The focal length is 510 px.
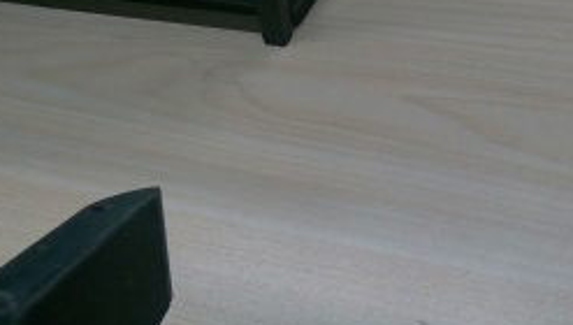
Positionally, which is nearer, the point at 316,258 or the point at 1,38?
the point at 316,258

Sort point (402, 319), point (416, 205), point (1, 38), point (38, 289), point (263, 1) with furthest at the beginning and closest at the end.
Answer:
point (1, 38) > point (263, 1) > point (416, 205) > point (402, 319) > point (38, 289)

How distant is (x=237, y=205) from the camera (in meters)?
0.153

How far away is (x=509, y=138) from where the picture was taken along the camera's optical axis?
157 mm

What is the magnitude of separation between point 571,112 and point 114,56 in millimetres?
180

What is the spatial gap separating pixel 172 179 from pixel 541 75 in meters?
0.137

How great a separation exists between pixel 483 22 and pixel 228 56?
0.359 feet

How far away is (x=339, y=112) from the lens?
0.178 m

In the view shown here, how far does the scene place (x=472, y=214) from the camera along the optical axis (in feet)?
0.452

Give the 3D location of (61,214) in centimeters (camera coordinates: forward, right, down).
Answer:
(15.9, -6.5, 1.5)

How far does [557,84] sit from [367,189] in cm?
8.7

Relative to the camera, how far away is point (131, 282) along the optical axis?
3.06 inches

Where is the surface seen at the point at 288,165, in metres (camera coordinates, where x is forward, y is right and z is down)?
(0.161, 0.001, 0.001)

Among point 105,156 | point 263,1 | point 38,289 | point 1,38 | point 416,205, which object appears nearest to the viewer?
point 38,289

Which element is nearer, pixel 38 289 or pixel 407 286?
pixel 38 289

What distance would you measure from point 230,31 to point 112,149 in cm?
7.9

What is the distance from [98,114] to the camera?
19.3cm

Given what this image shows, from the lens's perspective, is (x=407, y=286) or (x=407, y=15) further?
(x=407, y=15)

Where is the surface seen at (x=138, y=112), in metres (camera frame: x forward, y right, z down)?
(0.191, -0.052, -0.018)

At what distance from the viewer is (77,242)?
71 mm

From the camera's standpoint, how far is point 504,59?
18.8 centimetres

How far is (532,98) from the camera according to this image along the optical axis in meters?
0.170

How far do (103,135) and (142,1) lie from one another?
0.311 ft
